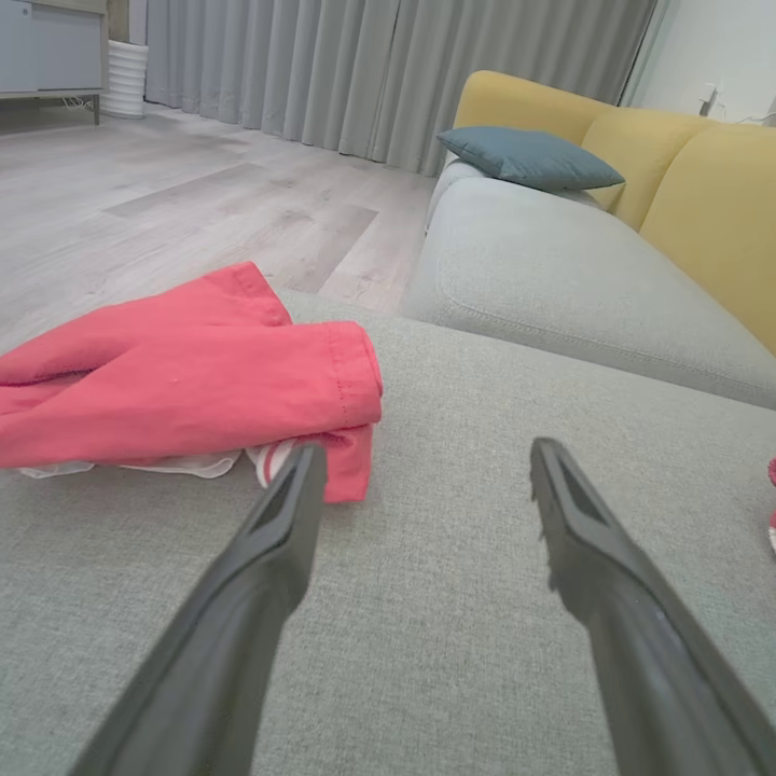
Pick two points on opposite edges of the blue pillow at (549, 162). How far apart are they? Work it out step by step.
Real span ≈ 64.8 cm
Opposite edges: (439, 134), (623, 182)
Span in the image = √((623 - 439)² + (182 - 134)²) = 190 px
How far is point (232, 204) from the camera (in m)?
1.950
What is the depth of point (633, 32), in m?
3.115
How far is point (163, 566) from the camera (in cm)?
21.7
